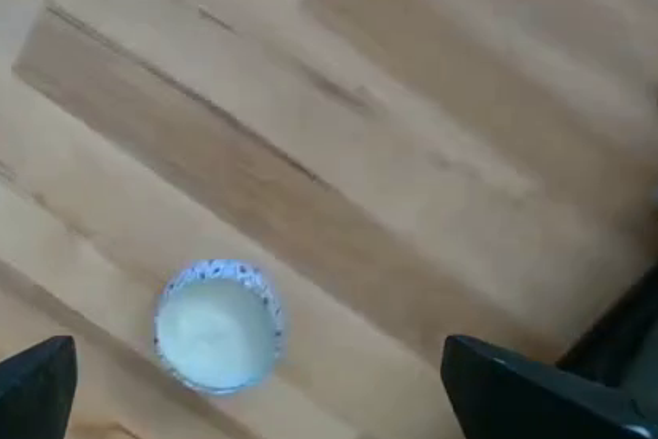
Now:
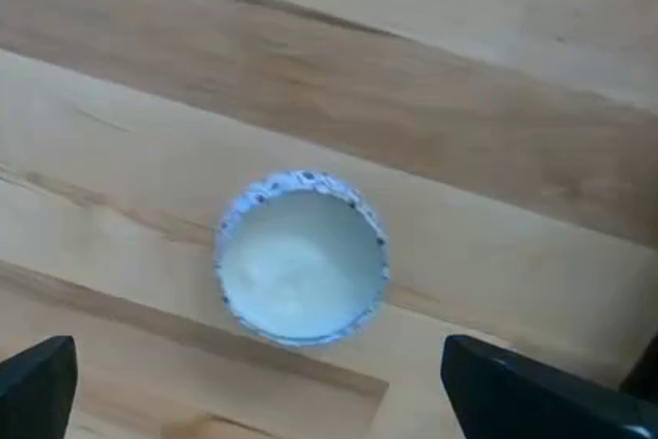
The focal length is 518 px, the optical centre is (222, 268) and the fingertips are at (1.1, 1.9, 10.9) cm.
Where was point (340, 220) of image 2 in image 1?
[253, 309]
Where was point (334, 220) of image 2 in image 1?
[248, 308]
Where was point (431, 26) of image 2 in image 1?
[361, 192]
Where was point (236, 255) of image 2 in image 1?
[172, 310]
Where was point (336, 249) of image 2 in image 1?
[245, 329]
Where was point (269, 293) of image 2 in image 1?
[190, 344]
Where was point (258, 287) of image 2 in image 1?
[183, 337]
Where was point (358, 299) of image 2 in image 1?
[252, 368]
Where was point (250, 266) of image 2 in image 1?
[181, 321]
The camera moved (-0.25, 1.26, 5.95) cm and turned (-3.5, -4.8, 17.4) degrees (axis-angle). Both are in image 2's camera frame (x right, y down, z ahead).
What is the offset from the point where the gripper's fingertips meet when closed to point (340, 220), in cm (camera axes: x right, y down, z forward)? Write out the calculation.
Same point in image 1: (253, 309)
Lens distortion: small
Without the rotation = (253, 309) rotated by (3.5, 4.8, -17.4) degrees = (302, 260)
Parallax in y = 260 − 220 = 40 px
Pixels from centre = 260 − 268 = -8 px
Depth = (focal length × move down − pixels from centre × move ahead) / parallax = (518 × 1.26 − (-8) × 5.95) / 40 = (652.68 − (-47.6)) / 40 = 700.28 / 40 = 17.5 cm
Right of the camera = (x − centre x) × depth / focal length = (340 − 222) × 17.5 / 518 = 4.0 cm
Down from the camera = (y − centre y) × depth / focal length = (220 − 268) × 17.5 / 518 = -1.6 cm
Offset = (right, down, depth) − fingertips = (4.0, -1.6, 17.5) − (1.1, 1.9, 10.9) = (2.9, -3.5, 6.6) cm
Between the fingers? no
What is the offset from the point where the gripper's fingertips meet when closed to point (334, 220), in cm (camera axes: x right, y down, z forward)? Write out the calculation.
Same point in image 1: (248, 308)
Lens distortion: small
Without the rotation = (248, 308) rotated by (3.5, 4.8, -17.4) degrees = (297, 261)
Parallax in y = 261 − 220 = 41 px
Pixels from centre = 261 − 268 = -7 px
Depth = (focal length × move down − pixels from centre × move ahead) / parallax = (518 × 1.26 − (-7) × 5.95) / 41 = (652.68 − (-41.65)) / 41 = 694.33 / 41 = 16.9 cm
Right of the camera = (x − centre x) × depth / focal length = (334 − 222) × 16.9 / 518 = 3.7 cm
Down from the camera = (y − centre y) × depth / focal length = (220 − 268) × 16.9 / 518 = -1.6 cm
Offset = (right, down, depth) − fingertips = (3.7, -1.6, 16.9) − (1.1, 1.9, 10.9) = (2.6, -3.5, 6.0) cm
Between the fingers? no
